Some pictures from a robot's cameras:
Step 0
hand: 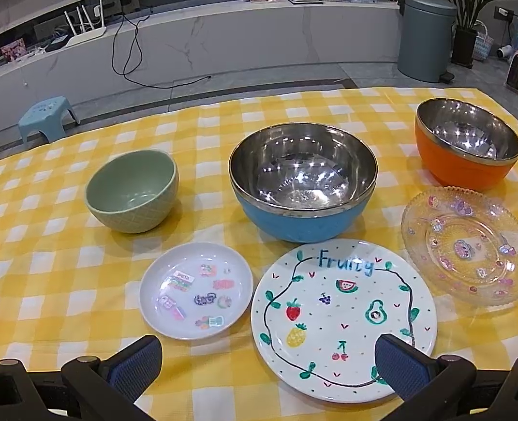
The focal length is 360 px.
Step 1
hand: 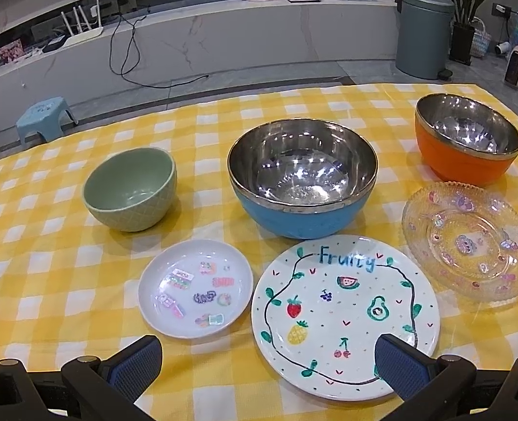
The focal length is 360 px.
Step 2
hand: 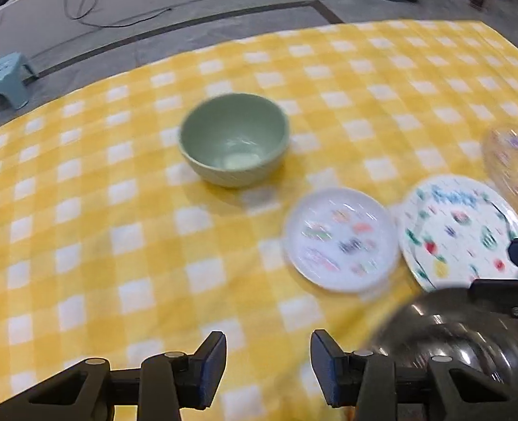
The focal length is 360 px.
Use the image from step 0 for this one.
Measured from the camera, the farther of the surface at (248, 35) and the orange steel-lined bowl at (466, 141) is the surface at (248, 35).
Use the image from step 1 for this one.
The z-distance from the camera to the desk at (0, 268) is 350 mm.
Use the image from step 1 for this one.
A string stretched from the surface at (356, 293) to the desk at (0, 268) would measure 396 mm.
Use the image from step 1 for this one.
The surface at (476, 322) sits 260 mm from the camera.
